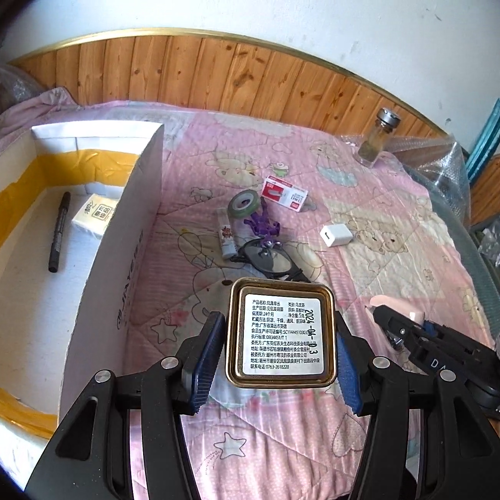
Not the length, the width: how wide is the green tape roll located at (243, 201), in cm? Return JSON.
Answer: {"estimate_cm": 5.1}
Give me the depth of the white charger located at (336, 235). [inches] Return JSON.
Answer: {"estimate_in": 13.7}
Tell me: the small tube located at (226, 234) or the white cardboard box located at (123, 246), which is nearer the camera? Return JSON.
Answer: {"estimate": "white cardboard box"}
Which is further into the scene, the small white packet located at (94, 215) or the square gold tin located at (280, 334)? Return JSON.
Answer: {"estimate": "small white packet"}
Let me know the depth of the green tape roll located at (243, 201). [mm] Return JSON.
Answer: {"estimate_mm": 347}
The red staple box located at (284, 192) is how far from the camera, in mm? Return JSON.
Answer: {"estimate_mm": 364}
